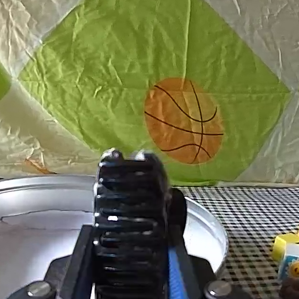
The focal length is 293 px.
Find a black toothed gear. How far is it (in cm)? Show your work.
Pixel: (131, 244)
Opposite edges: (92, 242), (168, 244)
Apparent size = √((168 - 92)² + (244 - 242)²) = 76 px
Real size ≈ 2.8 cm
Depth = focal length × real size / apparent size = 293 × 2.8 / 76 = 10.8 cm
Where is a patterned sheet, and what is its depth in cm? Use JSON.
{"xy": [138, 24], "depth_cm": 47.9}
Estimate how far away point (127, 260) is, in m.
0.102
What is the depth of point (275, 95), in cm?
52.3
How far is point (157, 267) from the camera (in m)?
0.102
